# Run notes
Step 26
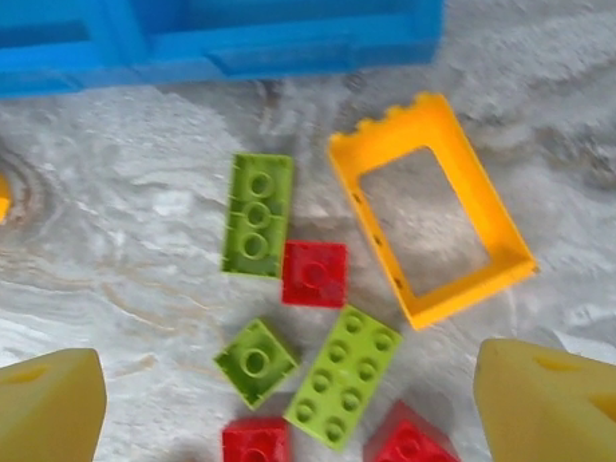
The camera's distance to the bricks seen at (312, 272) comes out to 10.3 inches.
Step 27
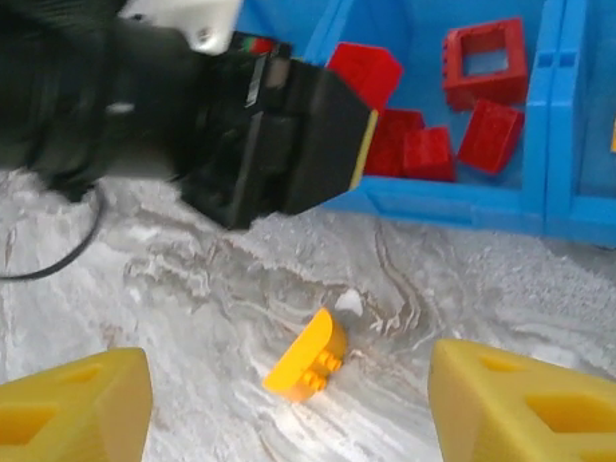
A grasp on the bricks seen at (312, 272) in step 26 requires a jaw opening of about 1.2 inches.
